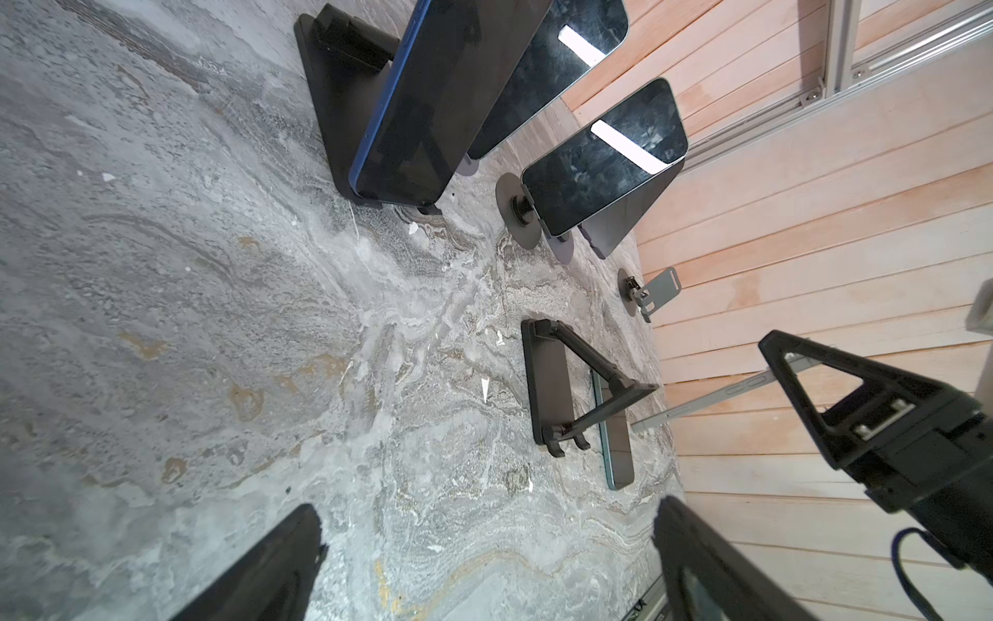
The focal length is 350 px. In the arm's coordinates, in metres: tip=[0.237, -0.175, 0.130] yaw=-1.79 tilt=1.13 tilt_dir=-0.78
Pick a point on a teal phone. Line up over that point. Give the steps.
Teal phone: pixel (618, 446)
Where the gripper would land: (297, 506)
Offset right in the image ≈ 0.379 m
Offset up in the image ≈ 0.045 m
Image right, in the arm's axes = (cos(yaw), sin(yaw)) = (cos(-1.79), sin(-1.79)) = (-0.217, -0.976)
Image up, in the arm's axes = (-sin(yaw), cos(yaw)) = (0.976, -0.217)
Move = offset right × image right + offset up × image up = 0.379 × (-0.217, -0.976) + 0.045 × (0.976, -0.217) = (-0.038, -0.380) m
Goal = tip + move = (0.237, -0.175) + (-0.038, -0.380) = (0.199, -0.555) m
Length of the move = √((-0.038)² + (-0.380)²) = 0.382 m
Already lined up (within 0.02 m)? 0.382 ≥ 0.02, so no
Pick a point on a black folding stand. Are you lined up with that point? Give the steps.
Black folding stand: pixel (548, 387)
Where the gripper would land: (297, 506)
Offset right in the image ≈ 0.220 m
Offset up in the image ≈ 0.089 m
Image right, in the arm's axes = (cos(yaw), sin(yaw)) = (cos(-1.79), sin(-1.79)) = (-0.217, -0.976)
Image up, in the arm's axes = (-sin(yaw), cos(yaw)) = (0.976, -0.217)
Move = offset right × image right + offset up × image up = 0.220 × (-0.217, -0.976) + 0.089 × (0.976, -0.217) = (0.039, -0.234) m
Goal = tip + move = (0.237, -0.175) + (0.039, -0.234) = (0.276, -0.409) m
Length of the move = √(0.039² + (-0.234)²) = 0.237 m
Lined up (within 0.02 m)? 0.237 ≥ 0.02, so no
